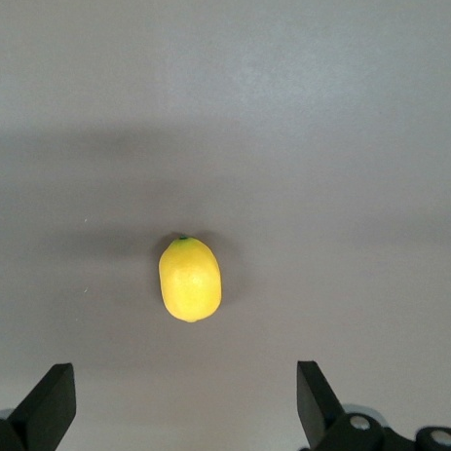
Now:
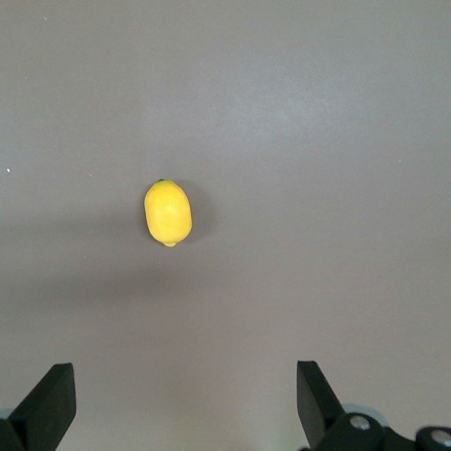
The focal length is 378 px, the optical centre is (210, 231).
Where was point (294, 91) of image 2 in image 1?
[374, 120]
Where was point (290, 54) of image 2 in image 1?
[375, 67]
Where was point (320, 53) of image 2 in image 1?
[418, 68]
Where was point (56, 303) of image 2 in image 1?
[40, 371]
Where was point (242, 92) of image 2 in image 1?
[301, 118]
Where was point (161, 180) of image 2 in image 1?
[183, 238]
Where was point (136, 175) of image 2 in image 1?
[148, 223]
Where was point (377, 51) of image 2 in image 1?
out of view
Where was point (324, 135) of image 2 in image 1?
[406, 183]
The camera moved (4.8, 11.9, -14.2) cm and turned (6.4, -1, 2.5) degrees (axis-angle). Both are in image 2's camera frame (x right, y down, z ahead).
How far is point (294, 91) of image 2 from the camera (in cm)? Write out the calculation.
Same point in image 1: (374, 120)
Lens distortion: small
With the camera's turn undone = (374, 120) rotated by (-6.4, 1, -2.5) degrees = (373, 157)
Disparity in x = 373 - 294 = 79 px
Pixels from centre = 373 - 210 = 163 px
Depth = (focal length · move right - pixels from centre · move ahead) / disparity = (378 · 4.8 - 163 · (-14.2)) / 79 = (1814.4 - (-2314.6)) / 79 = 4129 / 79 = 52.3 cm
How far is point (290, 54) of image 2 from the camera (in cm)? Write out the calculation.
Same point in image 1: (375, 67)
Lens distortion: small
With the camera's turn undone = (375, 67) rotated by (-6.4, 1, -2.5) degrees = (370, 107)
Disparity in x = 370 - 290 = 80 px
Pixels from centre = 370 - 210 = 160 px
Depth = (focal length · move right - pixels from centre · move ahead) / disparity = (378 · 4.8 - 160 · (-14.2)) / 80 = (1814.4 - (-2272)) / 80 = 4086.4 / 80 = 51.1 cm
